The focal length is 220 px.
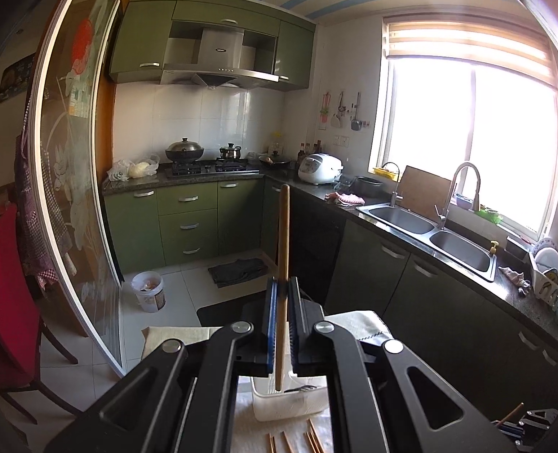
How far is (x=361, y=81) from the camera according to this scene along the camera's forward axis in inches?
56.82

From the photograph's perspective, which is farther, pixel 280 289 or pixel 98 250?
pixel 98 250

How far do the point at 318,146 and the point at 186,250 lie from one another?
56.60 inches

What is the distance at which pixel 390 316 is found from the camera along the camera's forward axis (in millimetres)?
950

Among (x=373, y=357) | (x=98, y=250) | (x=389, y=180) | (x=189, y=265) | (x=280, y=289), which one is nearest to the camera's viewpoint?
(x=373, y=357)

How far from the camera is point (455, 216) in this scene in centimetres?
105.3

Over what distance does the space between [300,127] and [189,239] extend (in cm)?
147.9

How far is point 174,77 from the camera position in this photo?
53.30 inches

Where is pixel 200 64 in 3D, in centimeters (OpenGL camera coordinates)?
(-58.2, 119.5, -124.0)

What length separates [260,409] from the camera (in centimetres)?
23.8

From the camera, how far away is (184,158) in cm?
158.7

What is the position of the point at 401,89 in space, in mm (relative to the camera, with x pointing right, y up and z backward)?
(949, 1073, -1285)

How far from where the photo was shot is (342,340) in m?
0.07

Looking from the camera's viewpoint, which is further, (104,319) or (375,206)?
(375,206)

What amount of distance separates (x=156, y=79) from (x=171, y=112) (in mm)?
369

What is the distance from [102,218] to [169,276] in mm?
745

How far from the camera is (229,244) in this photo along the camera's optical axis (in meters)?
1.91

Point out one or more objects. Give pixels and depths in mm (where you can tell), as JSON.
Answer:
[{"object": "double sink", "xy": [434, 232], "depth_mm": 982}, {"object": "stove", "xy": [211, 167], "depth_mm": 1756}, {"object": "white utensil holder", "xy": [283, 405], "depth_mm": 236}, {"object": "glass sliding door", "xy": [74, 210]}, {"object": "light wooden chopstick", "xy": [283, 246]}]
